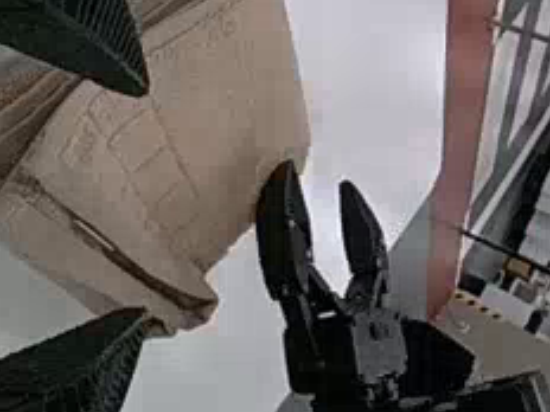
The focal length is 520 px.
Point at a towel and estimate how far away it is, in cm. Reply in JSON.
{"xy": [84, 216], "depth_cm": 24.0}
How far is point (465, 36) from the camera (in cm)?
306.9
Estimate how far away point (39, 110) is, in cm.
21.7
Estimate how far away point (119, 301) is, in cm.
27.8
